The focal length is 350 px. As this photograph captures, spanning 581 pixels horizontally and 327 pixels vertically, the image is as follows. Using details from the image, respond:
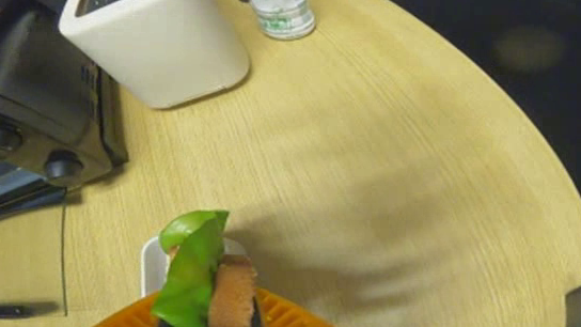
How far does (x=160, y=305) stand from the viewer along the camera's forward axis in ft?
0.34

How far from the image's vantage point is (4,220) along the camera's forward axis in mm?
322

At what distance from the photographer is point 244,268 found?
139 mm

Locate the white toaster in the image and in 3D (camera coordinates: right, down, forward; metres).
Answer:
(154, 28), at (-0.099, -0.121, 0.235)

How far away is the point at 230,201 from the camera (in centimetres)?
28.4

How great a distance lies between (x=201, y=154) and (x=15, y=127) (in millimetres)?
165

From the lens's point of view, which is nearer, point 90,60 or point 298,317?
point 298,317

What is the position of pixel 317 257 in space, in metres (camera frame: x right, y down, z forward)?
(0.022, 0.079, 0.252)

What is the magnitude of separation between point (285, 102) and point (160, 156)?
133 mm

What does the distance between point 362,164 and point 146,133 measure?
21.5 cm

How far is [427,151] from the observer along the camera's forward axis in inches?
10.92

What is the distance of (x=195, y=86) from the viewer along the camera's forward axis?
314 millimetres

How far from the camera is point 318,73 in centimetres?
33.5

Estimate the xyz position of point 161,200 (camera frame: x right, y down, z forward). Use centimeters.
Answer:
(-11.3, 3.8, 29.4)

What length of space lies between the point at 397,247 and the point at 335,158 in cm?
9.5

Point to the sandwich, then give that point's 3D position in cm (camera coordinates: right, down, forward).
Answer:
(232, 299), at (-1.9, 5.7, 11.9)

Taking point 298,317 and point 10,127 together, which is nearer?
point 298,317

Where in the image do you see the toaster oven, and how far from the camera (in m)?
(9, 63), 0.203 m

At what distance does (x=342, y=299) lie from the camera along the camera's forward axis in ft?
0.77

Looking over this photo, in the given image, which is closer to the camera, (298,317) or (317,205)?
(298,317)
